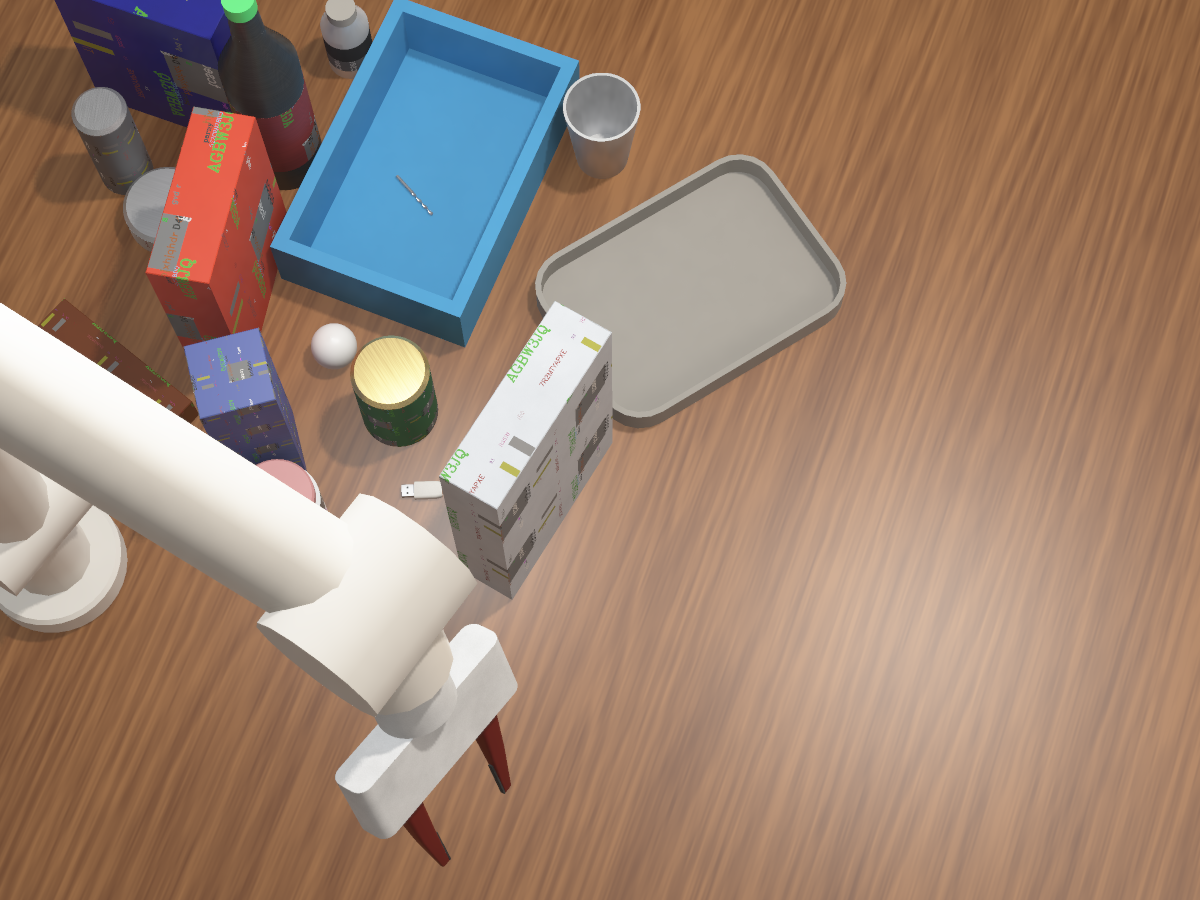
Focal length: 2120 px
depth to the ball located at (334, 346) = 2.0 m
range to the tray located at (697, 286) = 2.1 m
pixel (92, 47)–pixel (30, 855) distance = 0.8 m
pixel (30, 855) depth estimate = 1.9 m
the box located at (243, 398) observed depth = 1.8 m
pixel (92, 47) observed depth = 2.1 m
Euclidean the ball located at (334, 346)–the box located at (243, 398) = 0.2 m
